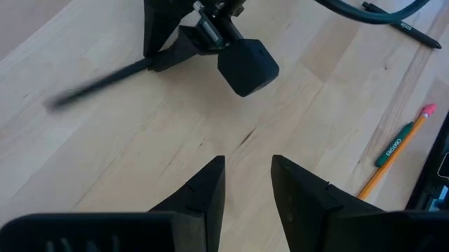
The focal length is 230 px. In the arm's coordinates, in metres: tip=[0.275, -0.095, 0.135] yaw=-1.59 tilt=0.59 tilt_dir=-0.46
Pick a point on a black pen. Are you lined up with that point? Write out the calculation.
Black pen: at (404, 27)
Where the gripper would land: (199, 168)
Gap right in the image ≈ 0.299 m
Gap up in the image ≈ 0.208 m
Image right, in the arm's axes = (cos(yaw), sin(yaw)) = (cos(-1.59), sin(-1.59)) = (-0.019, -1.000)
Image up, in the arm's axes = (-sin(yaw), cos(yaw)) = (1.000, -0.019)
Move = gap right · image right + gap up · image up = 0.299 · (-0.019, -1.000) + 0.208 · (1.000, -0.019) = (0.202, -0.303) m
Goal = tip + move = (0.275, -0.095) + (0.202, -0.303) = (0.477, -0.398) m
Distance to move = √(0.202² + (-0.303)²) = 0.364 m
Lined up (within 0.02 m)? 0.364 ≥ 0.02, so no
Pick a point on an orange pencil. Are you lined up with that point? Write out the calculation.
Orange pencil: at (429, 108)
Where the gripper would land: (199, 168)
Gap right in the image ≈ 0.334 m
Gap up in the image ≈ 0.086 m
Image right, in the arm's axes = (cos(yaw), sin(yaw)) = (cos(-1.59), sin(-1.59)) = (-0.019, -1.000)
Image up, in the arm's axes = (-sin(yaw), cos(yaw)) = (1.000, -0.019)
Move = gap right · image right + gap up · image up = 0.334 · (-0.019, -1.000) + 0.086 · (1.000, -0.019) = (0.080, -0.336) m
Goal = tip + move = (0.275, -0.095) + (0.080, -0.336) = (0.355, -0.431) m
Distance to move = √(0.080² + (-0.336)²) = 0.345 m
Lined up (within 0.02 m)? 0.345 ≥ 0.02, so no
